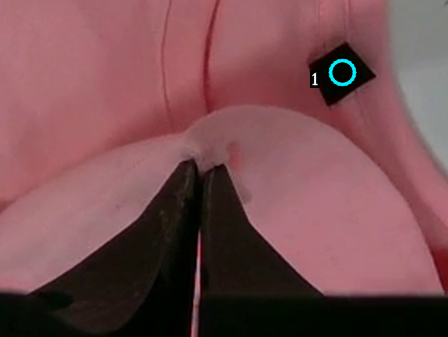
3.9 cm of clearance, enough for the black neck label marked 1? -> yes
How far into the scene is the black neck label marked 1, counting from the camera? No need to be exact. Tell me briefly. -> Roughly 23 cm.
